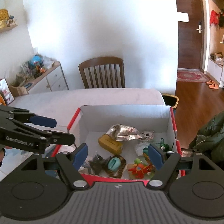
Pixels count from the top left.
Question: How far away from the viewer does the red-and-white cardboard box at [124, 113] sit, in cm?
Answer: 38.1 centimeters

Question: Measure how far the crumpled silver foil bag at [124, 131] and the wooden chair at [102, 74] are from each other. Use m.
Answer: 1.052 meters

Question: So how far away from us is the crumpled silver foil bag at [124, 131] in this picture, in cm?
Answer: 32.8 centimeters

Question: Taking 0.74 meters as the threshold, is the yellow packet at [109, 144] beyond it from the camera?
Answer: no

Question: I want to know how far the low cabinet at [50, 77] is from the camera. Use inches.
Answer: 47.1 inches

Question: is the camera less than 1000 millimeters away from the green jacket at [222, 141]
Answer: yes

